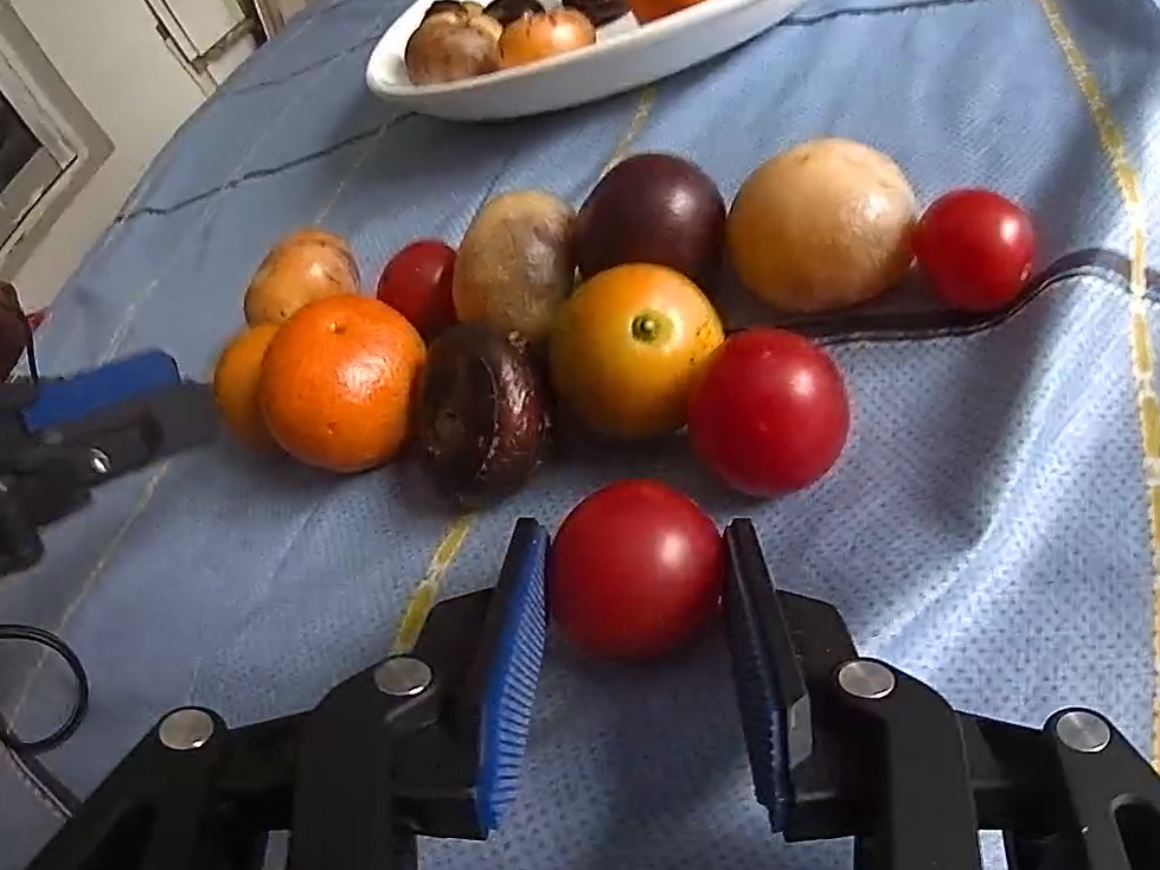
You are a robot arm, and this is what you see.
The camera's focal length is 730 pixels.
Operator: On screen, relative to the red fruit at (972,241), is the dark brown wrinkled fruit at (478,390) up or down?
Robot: Down
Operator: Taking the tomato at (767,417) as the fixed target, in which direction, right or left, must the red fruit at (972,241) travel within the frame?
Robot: Left
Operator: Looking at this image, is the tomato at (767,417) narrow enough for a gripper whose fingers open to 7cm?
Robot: Yes
